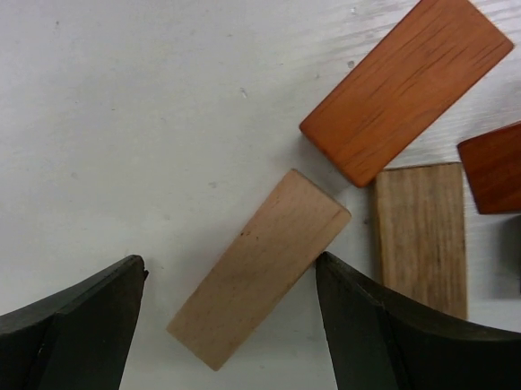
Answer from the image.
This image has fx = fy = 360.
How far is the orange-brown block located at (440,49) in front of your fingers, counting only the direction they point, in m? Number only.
0.026

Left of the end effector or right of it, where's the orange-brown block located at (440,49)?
right

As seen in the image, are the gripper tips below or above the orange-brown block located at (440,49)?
below

